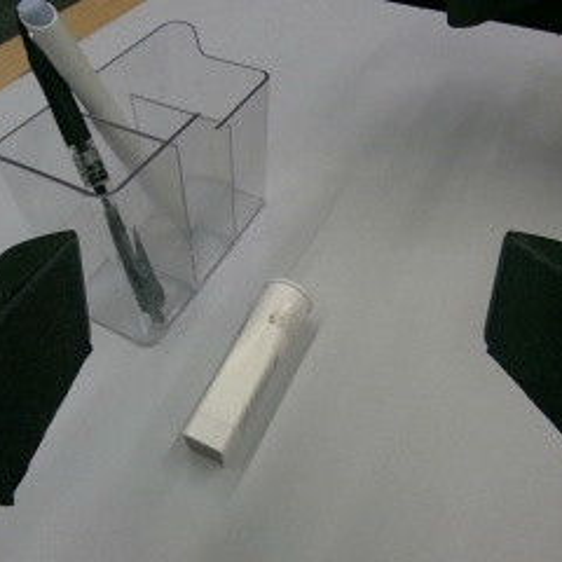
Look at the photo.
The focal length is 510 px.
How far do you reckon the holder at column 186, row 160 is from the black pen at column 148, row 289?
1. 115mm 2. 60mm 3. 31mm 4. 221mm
2

